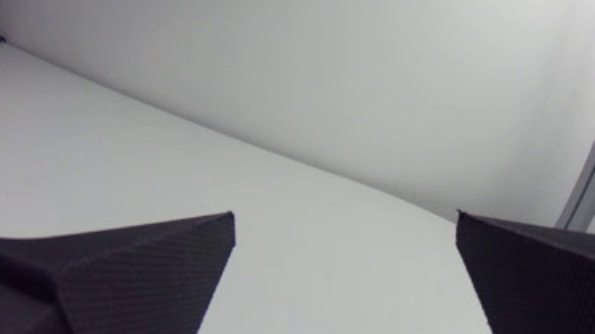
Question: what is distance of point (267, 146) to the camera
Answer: 0.81 m from the camera.

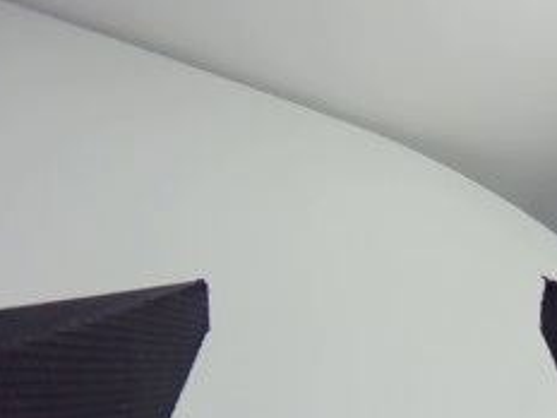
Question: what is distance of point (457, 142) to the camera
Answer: 0.84 m from the camera.

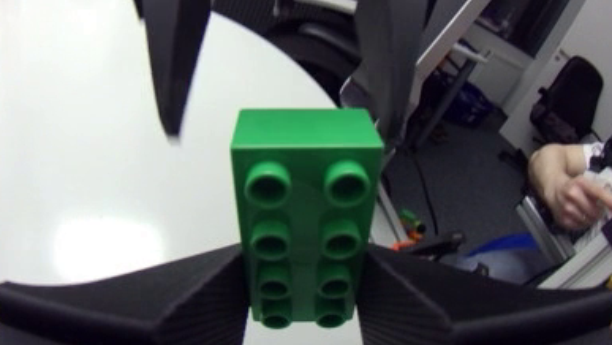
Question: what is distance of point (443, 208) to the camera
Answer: 1.86 m from the camera.

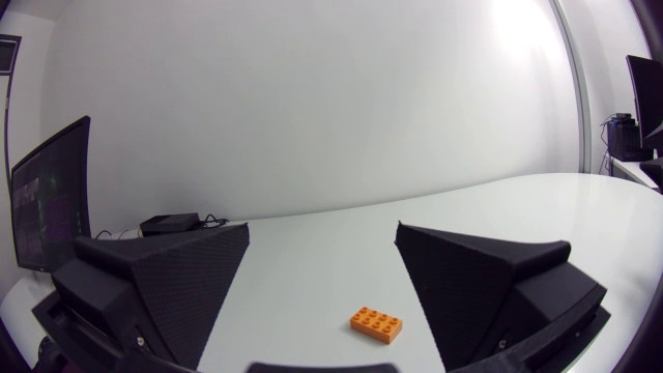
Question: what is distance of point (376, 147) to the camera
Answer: 0.77 m from the camera.

